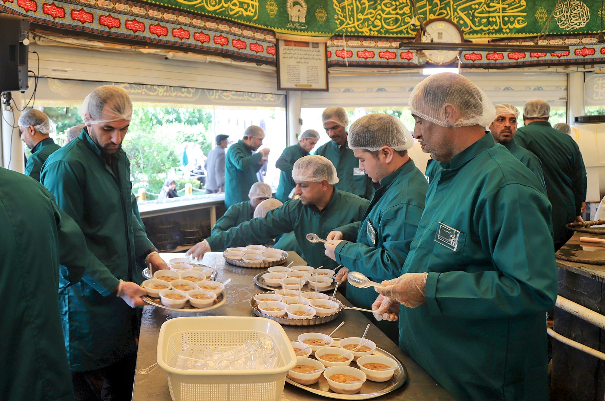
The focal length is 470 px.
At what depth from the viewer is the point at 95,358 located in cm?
235

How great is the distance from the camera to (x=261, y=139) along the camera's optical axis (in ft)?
19.8

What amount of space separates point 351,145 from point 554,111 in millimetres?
7160

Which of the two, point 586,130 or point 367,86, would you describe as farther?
point 367,86

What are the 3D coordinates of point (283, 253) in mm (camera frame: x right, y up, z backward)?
(-134, -372, -3301)

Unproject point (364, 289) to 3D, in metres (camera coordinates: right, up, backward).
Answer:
(0.32, -0.46, -2.47)

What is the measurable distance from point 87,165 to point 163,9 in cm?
368

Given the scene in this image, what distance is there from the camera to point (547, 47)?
467cm

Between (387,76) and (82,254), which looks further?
(387,76)

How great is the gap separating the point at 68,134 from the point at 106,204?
8.69 feet

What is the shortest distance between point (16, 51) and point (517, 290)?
2.48 m

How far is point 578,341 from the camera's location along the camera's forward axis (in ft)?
8.37

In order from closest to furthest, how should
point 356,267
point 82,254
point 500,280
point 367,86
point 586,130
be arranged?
point 500,280 → point 82,254 → point 356,267 → point 586,130 → point 367,86

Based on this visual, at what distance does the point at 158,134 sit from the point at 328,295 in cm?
456

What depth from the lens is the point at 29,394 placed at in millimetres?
1541

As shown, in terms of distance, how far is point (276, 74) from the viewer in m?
6.71

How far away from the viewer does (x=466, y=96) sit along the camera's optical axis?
166 centimetres

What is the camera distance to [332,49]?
7105 millimetres

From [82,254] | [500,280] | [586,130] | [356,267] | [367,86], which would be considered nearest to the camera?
[500,280]

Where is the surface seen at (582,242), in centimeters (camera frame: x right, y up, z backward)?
(171, -25, -288)

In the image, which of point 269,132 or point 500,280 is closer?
point 500,280

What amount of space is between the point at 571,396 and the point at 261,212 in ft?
8.59

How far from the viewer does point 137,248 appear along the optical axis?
286 centimetres
